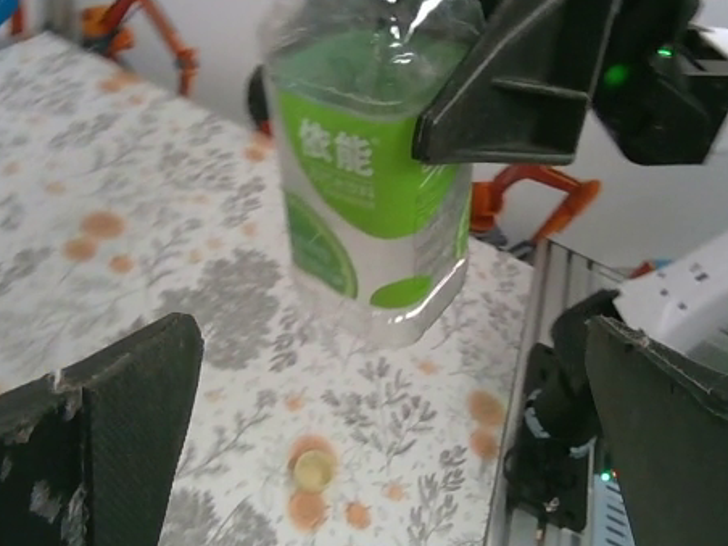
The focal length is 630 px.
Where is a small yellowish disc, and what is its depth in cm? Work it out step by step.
Location: (311, 467)
Edge pixels: (313, 450), (313, 493)
Apparent size = 493 - 450 = 43 px
Actual size: about 3.2 cm
Distance = focal length * actual size / apparent size = 630 * 3.2 / 43 = 46.9 cm
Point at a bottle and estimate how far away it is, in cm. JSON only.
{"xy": [369, 166], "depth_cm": 18.0}
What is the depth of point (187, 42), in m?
0.849
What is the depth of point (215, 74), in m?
0.863
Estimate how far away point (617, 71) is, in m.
0.314
